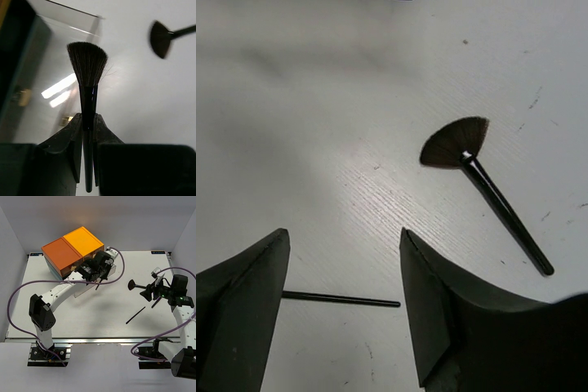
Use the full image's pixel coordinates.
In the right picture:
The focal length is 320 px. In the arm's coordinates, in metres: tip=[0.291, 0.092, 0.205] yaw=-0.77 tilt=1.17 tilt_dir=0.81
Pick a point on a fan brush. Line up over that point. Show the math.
Fan brush: at (456, 143)
Where the gripper would land: (356, 268)
Offset right in the picture ~ 0.107 m
Offset up in the picture ~ 0.132 m
Picture right, in the arm's axes = (cos(yaw), sin(yaw)) = (cos(-0.77), sin(-0.77)) = (0.718, -0.696)
Picture up, in the arm's axes = (-sin(yaw), cos(yaw)) = (0.696, 0.718)
Move = offset right * picture right + offset up * picture up = 0.107 * (0.718, -0.696) + 0.132 * (0.696, 0.718) = (0.169, 0.020) m
Target = tip + move = (0.291, 0.092) + (0.169, 0.020) = (0.460, 0.112) m
Distance to move = sqrt(0.169**2 + 0.020**2) = 0.170 m
Lined up before the move (within 0.02 m)? 0.170 >= 0.02, so no
